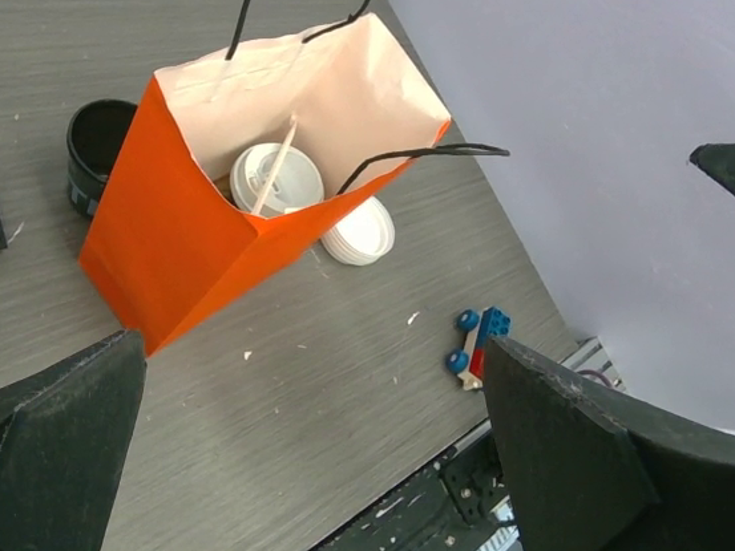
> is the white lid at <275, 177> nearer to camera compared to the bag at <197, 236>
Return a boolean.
False
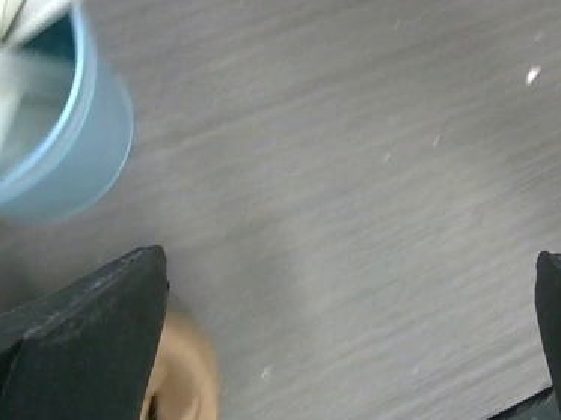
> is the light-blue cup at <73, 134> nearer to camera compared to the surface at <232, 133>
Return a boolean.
True
